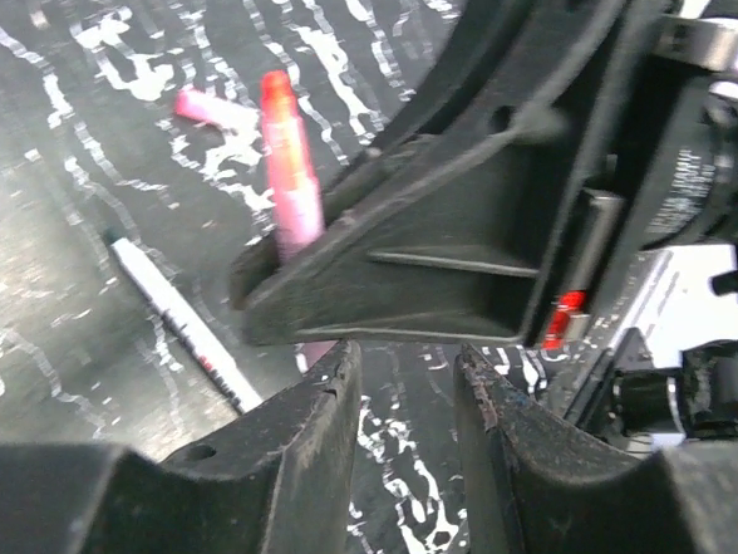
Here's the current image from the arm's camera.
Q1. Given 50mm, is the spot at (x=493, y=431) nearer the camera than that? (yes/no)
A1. No.

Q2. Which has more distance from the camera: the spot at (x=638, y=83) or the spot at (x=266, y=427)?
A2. The spot at (x=638, y=83).

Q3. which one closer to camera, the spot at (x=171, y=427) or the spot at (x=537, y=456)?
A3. The spot at (x=537, y=456).

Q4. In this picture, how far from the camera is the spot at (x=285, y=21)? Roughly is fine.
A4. 343mm.

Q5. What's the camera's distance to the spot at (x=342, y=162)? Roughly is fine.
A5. 349mm.

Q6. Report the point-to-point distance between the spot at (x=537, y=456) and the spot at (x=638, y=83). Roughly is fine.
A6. 105mm.

